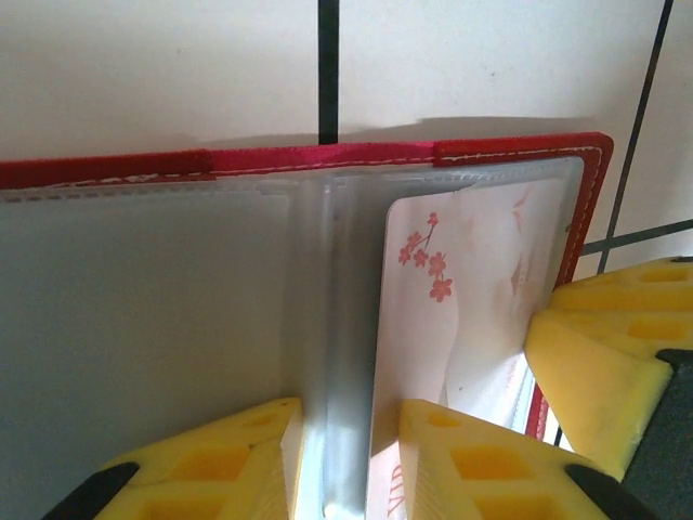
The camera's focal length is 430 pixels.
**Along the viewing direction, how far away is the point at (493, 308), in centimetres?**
10.3cm

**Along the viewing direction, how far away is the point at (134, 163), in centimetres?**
6.4cm

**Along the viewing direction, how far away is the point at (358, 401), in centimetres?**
9.4cm

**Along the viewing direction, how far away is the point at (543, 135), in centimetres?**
10.2cm

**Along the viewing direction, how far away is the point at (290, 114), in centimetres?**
7.4cm

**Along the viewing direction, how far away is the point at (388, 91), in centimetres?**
8.1cm

